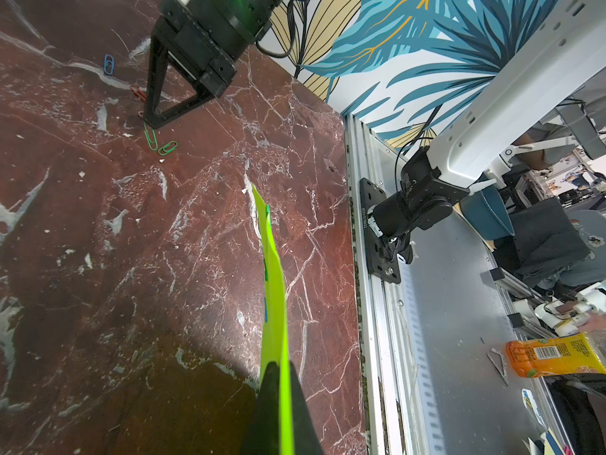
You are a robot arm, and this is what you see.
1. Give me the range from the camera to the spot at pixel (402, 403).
34.0 cm
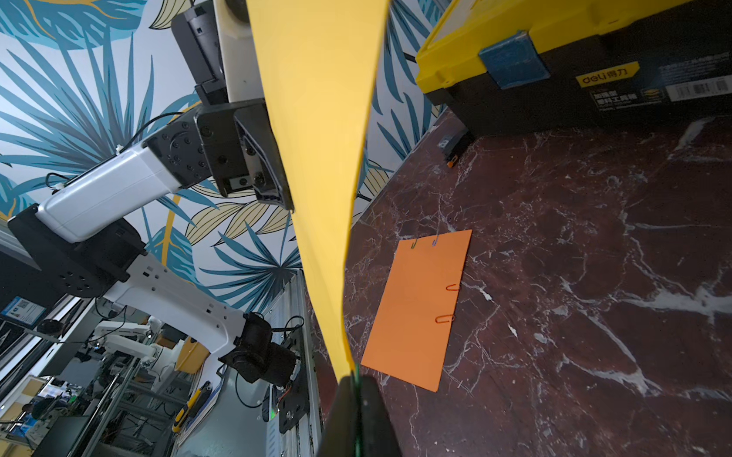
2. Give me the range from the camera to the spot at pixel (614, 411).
23.4 cm
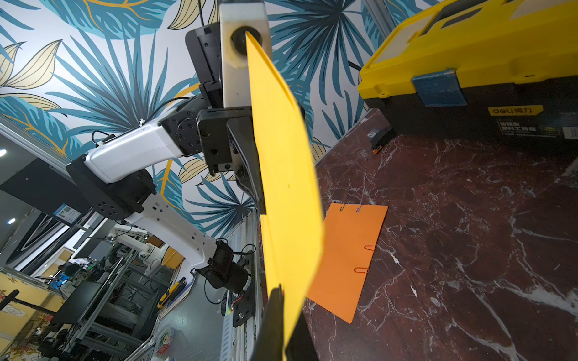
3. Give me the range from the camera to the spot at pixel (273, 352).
6.2 cm
